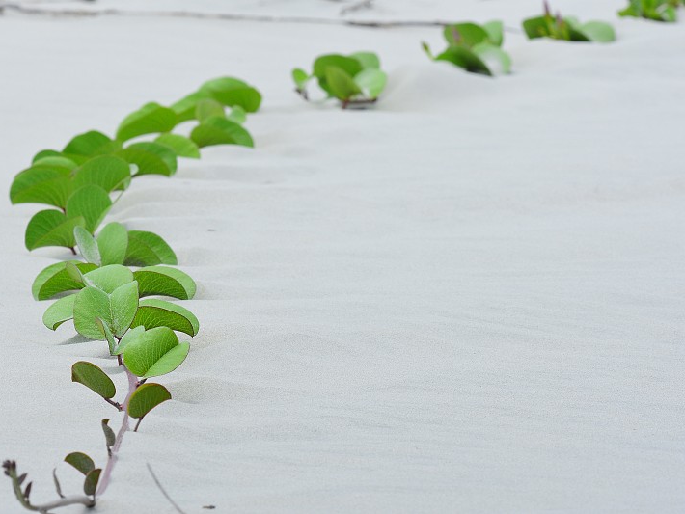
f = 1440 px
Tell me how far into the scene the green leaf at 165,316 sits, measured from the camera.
132.0 cm
